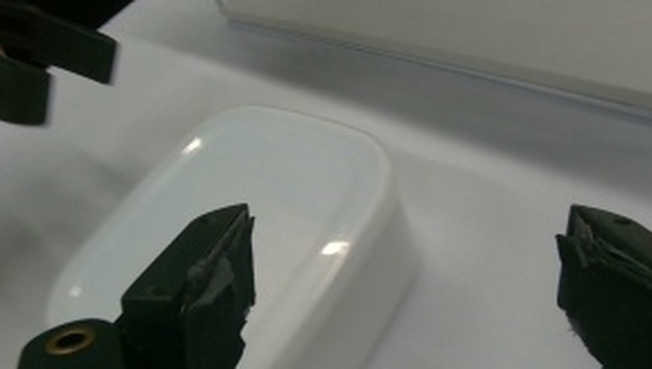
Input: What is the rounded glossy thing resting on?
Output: A pale, whitish surface
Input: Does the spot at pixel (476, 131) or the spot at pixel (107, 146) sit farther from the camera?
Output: spot at pixel (107, 146)
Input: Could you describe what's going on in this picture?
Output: A glossy white object with rounded corners sits on a pale surface, with part of another light-coloured object behind it. Dark gripper fingers reach in from the edges of the view. The picture is a little blurry.
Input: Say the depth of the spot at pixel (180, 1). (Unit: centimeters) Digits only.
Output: 48.8
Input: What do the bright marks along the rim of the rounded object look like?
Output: Shiny light reflections
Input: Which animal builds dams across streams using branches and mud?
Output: The beaver
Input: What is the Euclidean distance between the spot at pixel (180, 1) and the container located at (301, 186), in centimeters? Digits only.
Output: 38.0
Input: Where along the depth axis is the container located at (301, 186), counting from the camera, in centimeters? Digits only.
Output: 18.0
